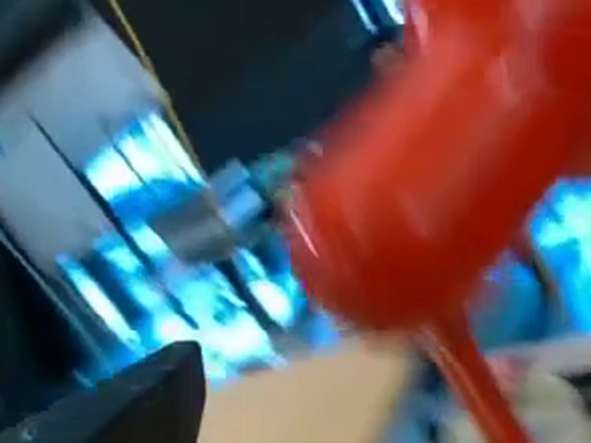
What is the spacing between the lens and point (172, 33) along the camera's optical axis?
3.412m

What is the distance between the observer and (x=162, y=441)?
8.6cm

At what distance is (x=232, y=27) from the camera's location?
131.51 inches

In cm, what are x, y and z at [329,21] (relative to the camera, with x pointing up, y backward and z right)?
(97.2, -324.0, 17.3)

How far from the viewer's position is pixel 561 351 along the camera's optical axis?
0.956 meters

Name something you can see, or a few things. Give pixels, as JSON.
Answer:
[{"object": "shade", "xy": [581, 79]}]

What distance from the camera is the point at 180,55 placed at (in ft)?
11.227

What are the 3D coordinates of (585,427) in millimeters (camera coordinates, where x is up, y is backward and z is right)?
(-220, -660, 310)

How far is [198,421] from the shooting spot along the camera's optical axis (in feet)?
0.337

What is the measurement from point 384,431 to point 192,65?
9.237 feet

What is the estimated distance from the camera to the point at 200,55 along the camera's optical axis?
3399mm

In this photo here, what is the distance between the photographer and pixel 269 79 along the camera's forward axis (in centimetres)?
334.5
